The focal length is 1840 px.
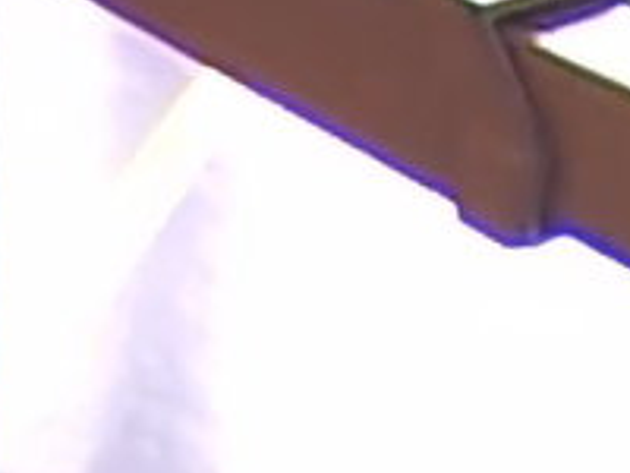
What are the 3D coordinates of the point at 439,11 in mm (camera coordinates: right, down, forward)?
(54, -99, 811)

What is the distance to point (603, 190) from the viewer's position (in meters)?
0.784

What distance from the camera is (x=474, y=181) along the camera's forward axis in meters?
0.831

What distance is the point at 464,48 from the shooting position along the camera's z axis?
82.3cm

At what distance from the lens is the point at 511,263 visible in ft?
8.203

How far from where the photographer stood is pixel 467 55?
0.823m

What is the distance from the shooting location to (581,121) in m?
0.824

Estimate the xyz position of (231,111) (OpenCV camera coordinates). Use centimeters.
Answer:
(-13.4, -19.9, 294.8)

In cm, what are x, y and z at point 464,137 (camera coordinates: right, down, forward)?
(6.7, -4.5, 83.2)

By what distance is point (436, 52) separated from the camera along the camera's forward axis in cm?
81.8

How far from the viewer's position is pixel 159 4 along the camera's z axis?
0.978 metres

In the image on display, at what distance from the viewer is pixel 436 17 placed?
0.809 metres
